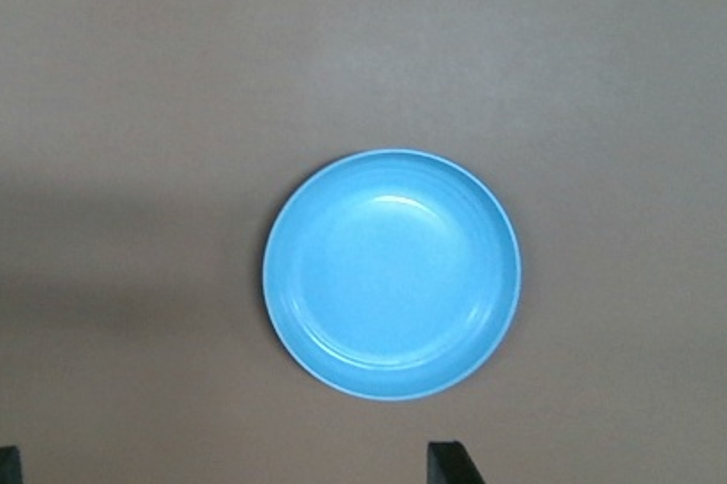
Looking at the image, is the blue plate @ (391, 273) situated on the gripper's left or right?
I'm going with right.
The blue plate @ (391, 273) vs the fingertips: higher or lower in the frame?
The blue plate @ (391, 273) is higher in the frame.
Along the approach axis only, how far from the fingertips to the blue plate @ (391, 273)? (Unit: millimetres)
382 mm more.
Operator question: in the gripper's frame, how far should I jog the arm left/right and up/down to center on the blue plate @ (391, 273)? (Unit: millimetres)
You'd move 110 mm right and 41 mm down.
